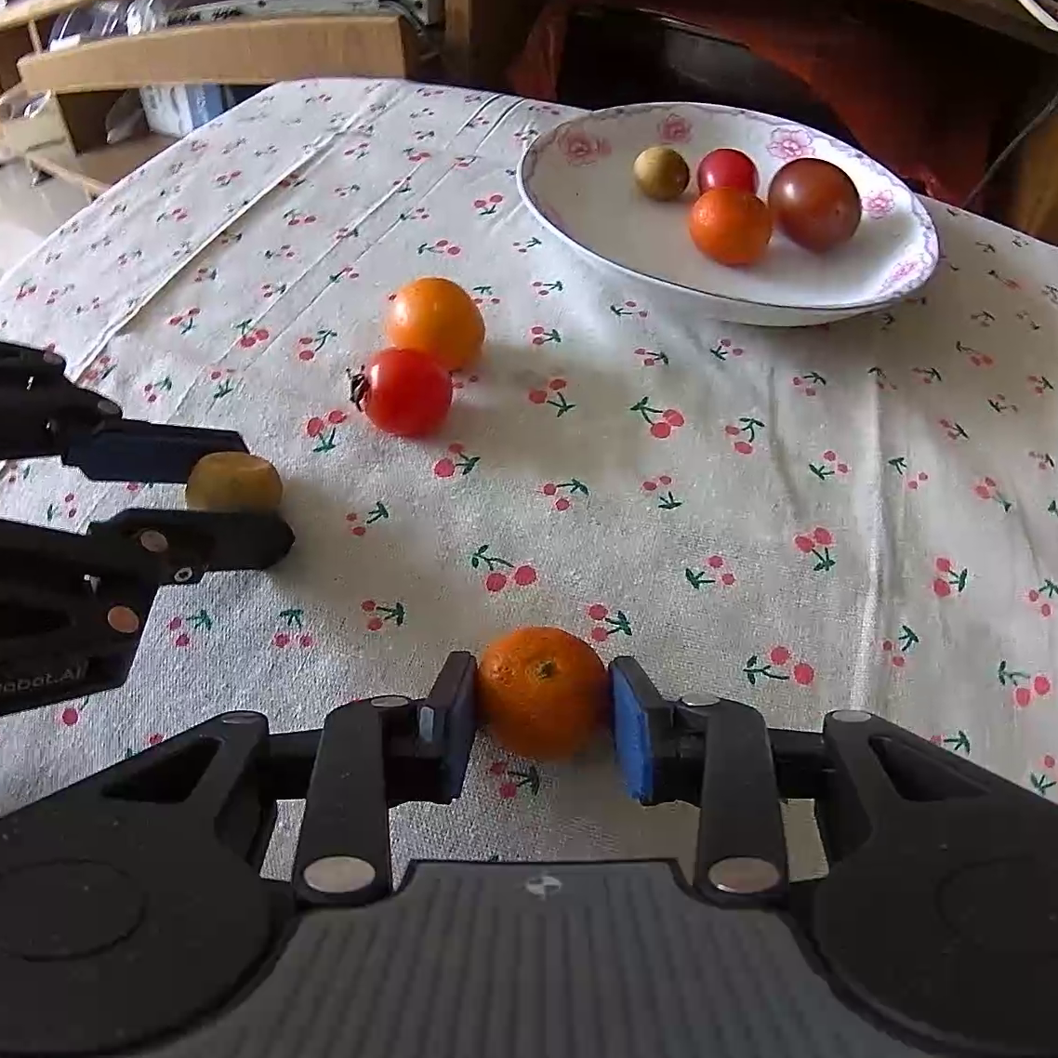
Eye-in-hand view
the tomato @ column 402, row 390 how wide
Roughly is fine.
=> 30 millimetres
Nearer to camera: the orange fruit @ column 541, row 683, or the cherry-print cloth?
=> The orange fruit
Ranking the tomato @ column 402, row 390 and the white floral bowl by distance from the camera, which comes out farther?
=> The white floral bowl
